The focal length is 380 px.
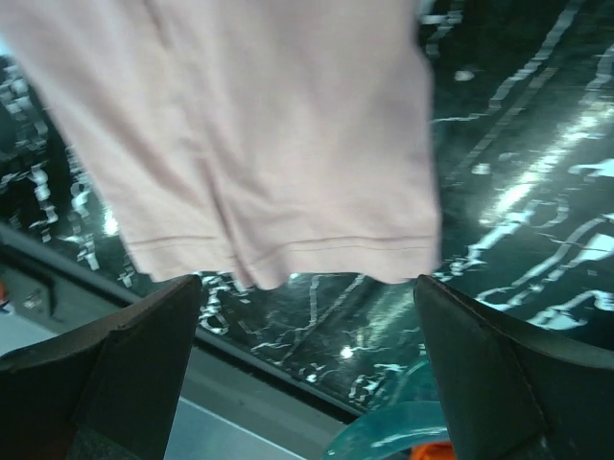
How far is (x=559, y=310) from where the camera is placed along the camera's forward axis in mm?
232

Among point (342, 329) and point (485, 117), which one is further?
point (342, 329)

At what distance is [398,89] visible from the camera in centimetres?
17.8

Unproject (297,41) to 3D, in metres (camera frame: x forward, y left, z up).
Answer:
(0.176, 0.006, 0.091)

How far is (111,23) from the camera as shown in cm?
19.4

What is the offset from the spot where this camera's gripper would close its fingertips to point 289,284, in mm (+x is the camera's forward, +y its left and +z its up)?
(134, 14, -18)

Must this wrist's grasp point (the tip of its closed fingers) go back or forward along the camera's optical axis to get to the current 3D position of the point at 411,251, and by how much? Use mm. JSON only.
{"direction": "forward", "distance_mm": 71}

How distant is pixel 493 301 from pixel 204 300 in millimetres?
227

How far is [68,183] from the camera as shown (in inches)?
11.05

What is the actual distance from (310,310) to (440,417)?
12.7cm

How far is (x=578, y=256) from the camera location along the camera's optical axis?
20.7cm

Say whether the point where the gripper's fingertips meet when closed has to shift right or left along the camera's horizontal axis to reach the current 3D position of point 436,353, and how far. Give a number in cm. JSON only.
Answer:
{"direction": "right", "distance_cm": 4.5}

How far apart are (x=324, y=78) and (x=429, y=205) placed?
86 millimetres

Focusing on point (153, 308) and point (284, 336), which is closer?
point (153, 308)

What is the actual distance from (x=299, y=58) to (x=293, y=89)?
1.5 cm

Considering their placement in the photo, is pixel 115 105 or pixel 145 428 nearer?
pixel 145 428

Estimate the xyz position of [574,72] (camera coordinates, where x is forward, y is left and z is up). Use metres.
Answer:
(0.156, -0.111, 0.068)

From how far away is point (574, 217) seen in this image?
19.3 cm

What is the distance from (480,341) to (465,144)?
4.78 inches

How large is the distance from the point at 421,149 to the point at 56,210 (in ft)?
0.948

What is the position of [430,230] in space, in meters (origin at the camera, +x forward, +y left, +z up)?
(0.211, -0.067, 0.002)

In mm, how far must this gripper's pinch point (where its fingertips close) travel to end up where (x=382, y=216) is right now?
84

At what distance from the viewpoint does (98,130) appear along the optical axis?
23.9cm

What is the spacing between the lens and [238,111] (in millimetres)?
203

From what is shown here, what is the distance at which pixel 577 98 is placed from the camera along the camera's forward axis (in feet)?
0.529

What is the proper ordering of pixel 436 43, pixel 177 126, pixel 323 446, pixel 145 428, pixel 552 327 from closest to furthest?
pixel 145 428 → pixel 436 43 → pixel 177 126 → pixel 552 327 → pixel 323 446

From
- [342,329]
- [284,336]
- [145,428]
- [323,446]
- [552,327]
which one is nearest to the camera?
[145,428]
